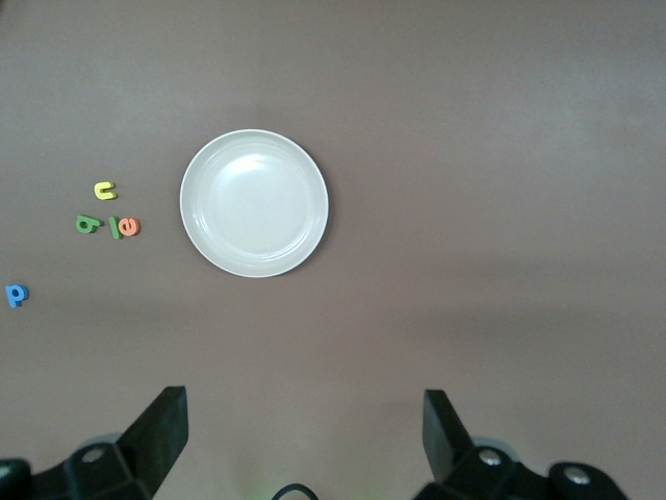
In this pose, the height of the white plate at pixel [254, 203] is nineteen millimetres.
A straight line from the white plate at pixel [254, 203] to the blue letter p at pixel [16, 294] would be three hundred eighty-six millimetres long.
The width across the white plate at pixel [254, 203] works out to one hundred ninety-seven millimetres.
